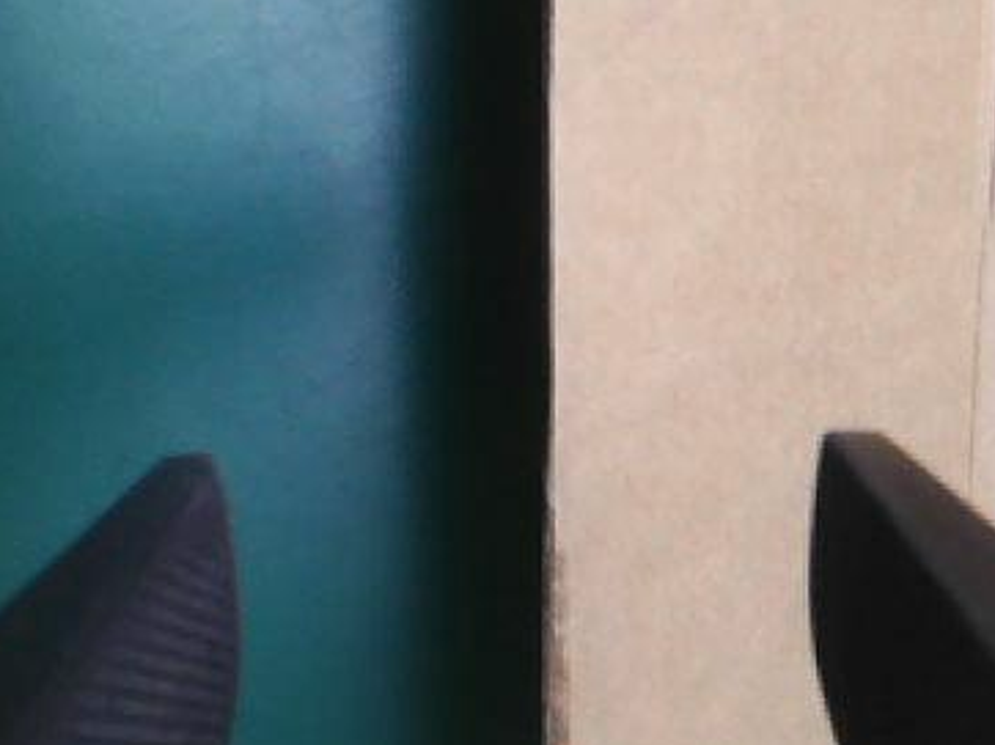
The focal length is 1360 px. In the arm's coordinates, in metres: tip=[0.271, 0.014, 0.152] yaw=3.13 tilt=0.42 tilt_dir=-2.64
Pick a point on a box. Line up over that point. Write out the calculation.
Box: at (795, 147)
Spot straight below the gripper: (299, 317)
Gap right in the picture ≈ 0.086 m
Gap up in the picture ≈ 0.019 m
Picture right, in the arm's axes = (cos(yaw), sin(yaw)) = (cos(3.13), sin(3.13)) = (-1.000, 0.012)
Picture up, in the arm's axes = (-sin(yaw), cos(yaw)) = (-0.012, -1.000)
Move = gap right × picture right + gap up × picture up = 0.086 × (-1.000, 0.012) + 0.019 × (-0.012, -1.000) = (-0.086, -0.018) m
Goal = tip + move = (0.271, 0.014) + (-0.086, -0.018) = (0.185, -0.004) m
Distance to move = √((-0.086)² + (-0.018)²) = 0.088 m
Lined up before the move (within 0.02 m)? 0.088 ≥ 0.02, so no
